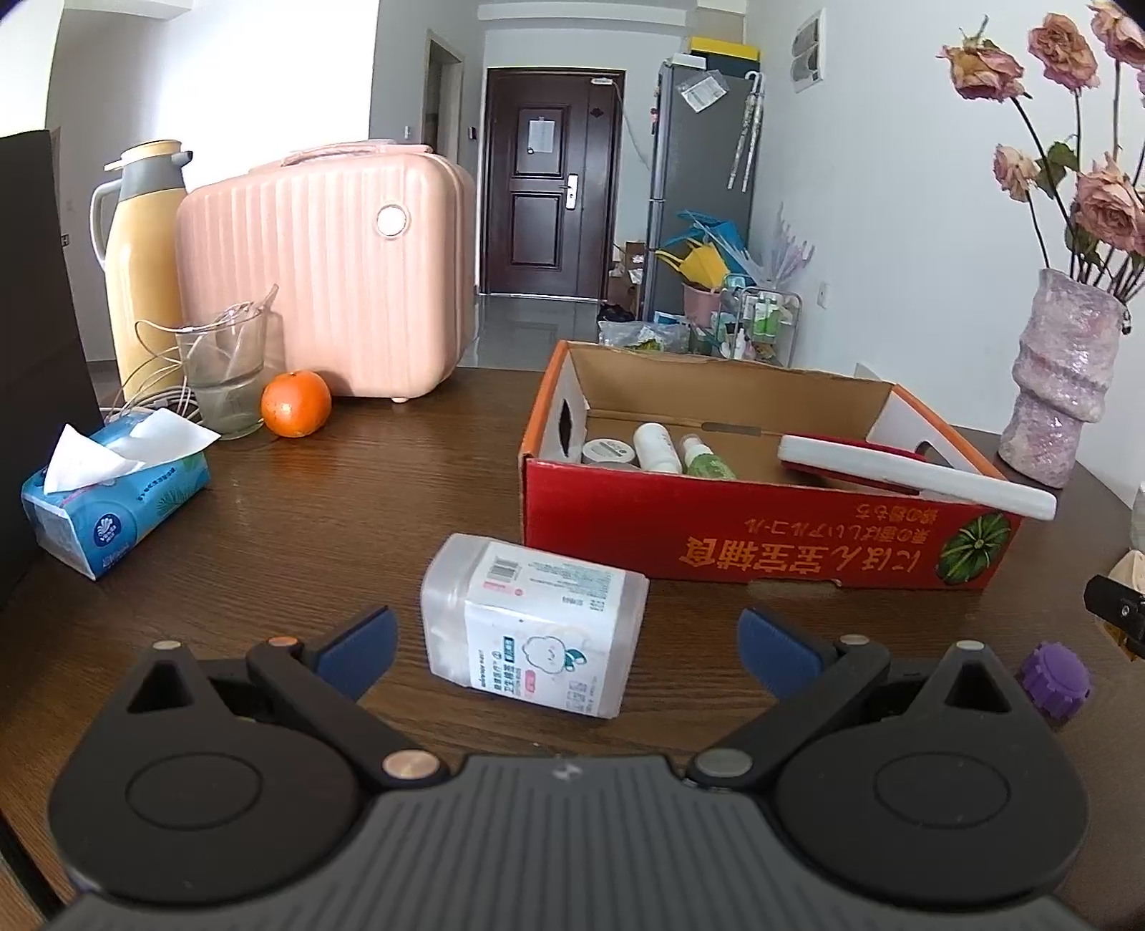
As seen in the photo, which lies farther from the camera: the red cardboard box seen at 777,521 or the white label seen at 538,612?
The red cardboard box.
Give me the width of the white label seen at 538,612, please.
My estimate is 5.5 cm.
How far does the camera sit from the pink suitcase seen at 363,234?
About 40.4 cm.
